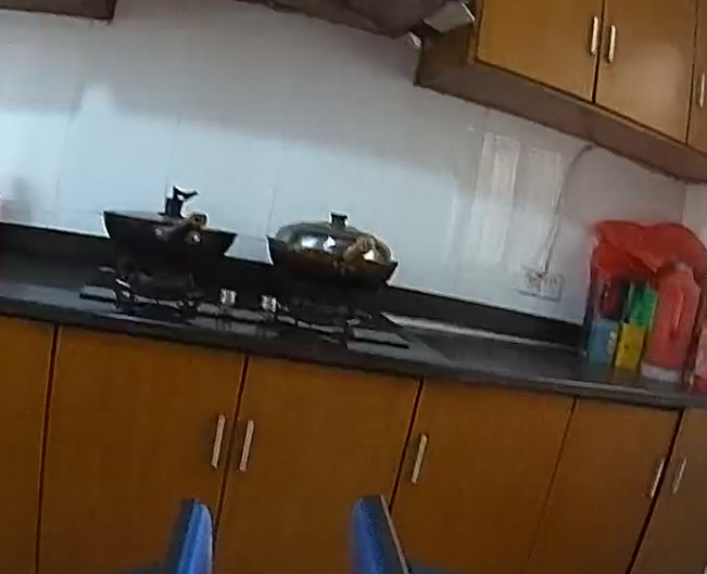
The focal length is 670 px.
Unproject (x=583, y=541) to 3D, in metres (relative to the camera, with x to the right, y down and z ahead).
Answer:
(0.633, 0.664, 1.626)

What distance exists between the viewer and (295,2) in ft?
5.720

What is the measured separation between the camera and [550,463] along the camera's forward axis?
1555mm

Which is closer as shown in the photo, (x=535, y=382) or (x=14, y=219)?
(x=535, y=382)

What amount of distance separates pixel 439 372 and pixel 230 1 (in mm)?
1189

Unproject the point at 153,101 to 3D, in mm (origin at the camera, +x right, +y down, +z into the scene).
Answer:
(-542, -526, 1752)

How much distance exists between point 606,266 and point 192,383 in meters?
1.417

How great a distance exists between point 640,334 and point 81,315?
5.333 ft

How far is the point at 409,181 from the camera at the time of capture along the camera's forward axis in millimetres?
1984

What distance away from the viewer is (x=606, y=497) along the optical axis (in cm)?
162.4

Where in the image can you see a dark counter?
(25,278)

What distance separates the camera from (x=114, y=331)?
4.047ft

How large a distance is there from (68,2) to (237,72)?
1.686 feet

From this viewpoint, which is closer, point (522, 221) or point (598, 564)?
point (598, 564)

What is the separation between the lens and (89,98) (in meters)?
1.701

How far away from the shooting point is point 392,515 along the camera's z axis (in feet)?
4.777

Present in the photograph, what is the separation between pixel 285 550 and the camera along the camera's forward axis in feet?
4.579

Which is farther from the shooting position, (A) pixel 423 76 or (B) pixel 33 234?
(A) pixel 423 76
